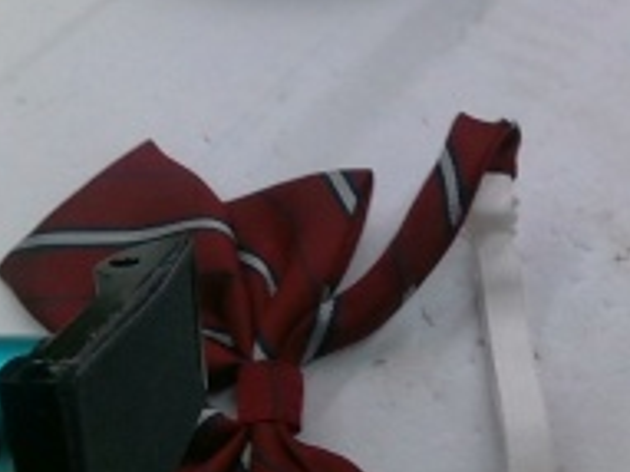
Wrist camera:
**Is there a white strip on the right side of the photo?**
Yes, there is.

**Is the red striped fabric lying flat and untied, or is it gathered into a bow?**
The red striped fabric is gathered into a bow.

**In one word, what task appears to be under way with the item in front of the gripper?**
Grasping

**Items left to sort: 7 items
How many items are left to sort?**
There are 7 items left to sort.

**Checking: how far is the white strap at pixel (503, 348) from my camera right now in cm? Digits only.**
18

